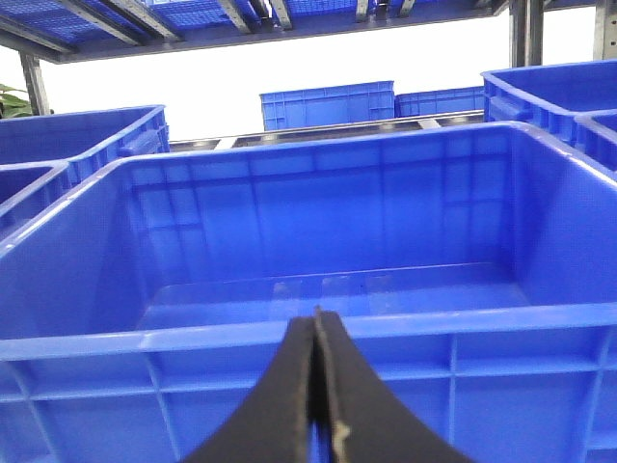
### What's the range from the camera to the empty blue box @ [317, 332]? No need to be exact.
Roughly 4 inches.

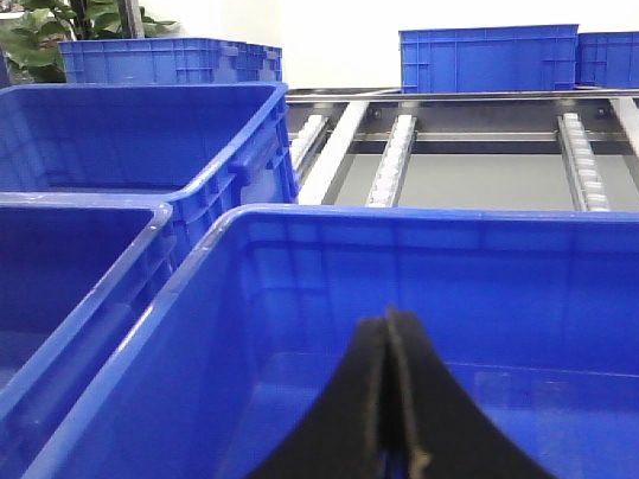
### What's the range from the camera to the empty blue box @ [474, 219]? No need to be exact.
Roughly 18 inches.

